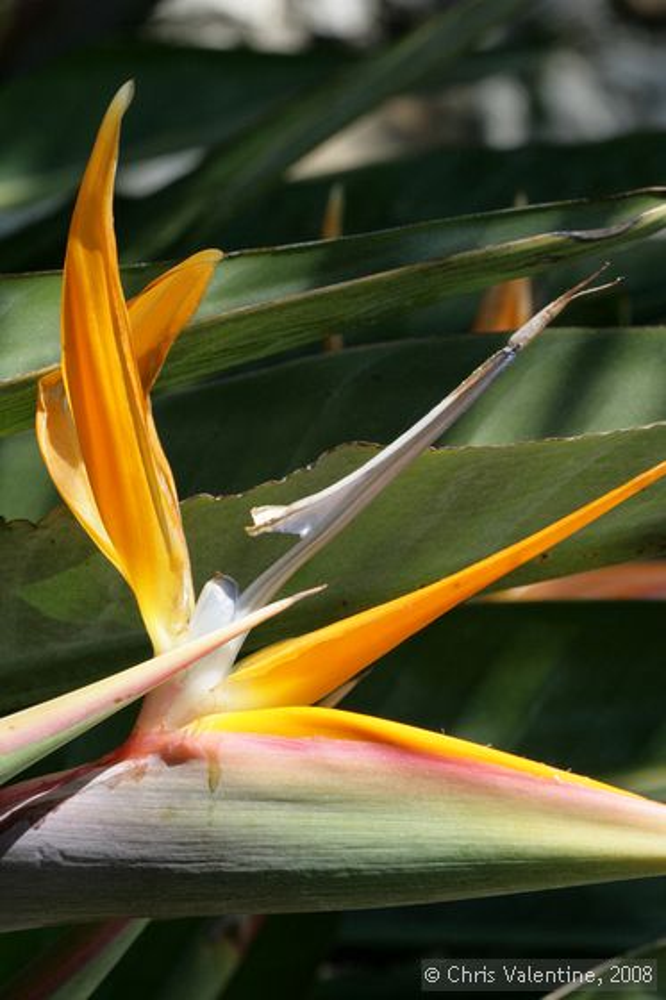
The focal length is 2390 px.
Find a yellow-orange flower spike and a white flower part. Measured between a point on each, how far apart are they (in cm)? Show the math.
Yellow-orange flower spike: at (118, 400), depth ≈ 42.2 cm
White flower part: at (384, 465), depth ≈ 42.2 cm
Difference across the image ≈ 4.8 cm
Depth difference = 42.2 − 42.2 = 0.0 cm
Total distance = √(difference across the image² + depth difference²) = √(4.8² + 0.0²) = 4.8 cm
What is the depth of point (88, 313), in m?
0.417
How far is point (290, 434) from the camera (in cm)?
54.0
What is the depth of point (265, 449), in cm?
54.0
